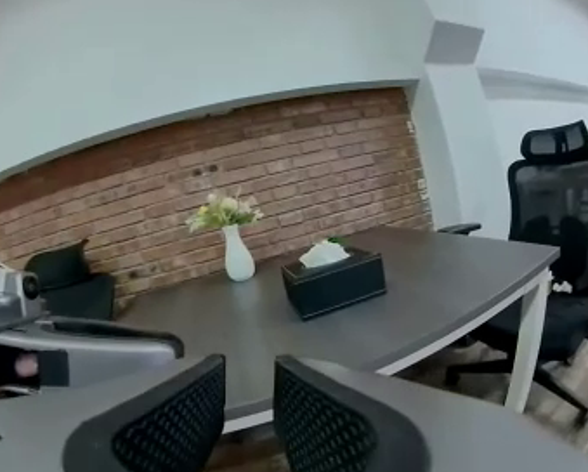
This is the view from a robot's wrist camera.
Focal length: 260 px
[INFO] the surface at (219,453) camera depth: 93.0 centimeters
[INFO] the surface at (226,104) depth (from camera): 94.2 centimeters
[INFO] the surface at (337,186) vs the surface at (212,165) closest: The surface at (212,165)
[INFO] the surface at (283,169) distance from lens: 113.5 centimeters
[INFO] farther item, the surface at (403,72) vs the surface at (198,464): The surface at (403,72)
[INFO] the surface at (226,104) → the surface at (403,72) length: 88.1 centimeters
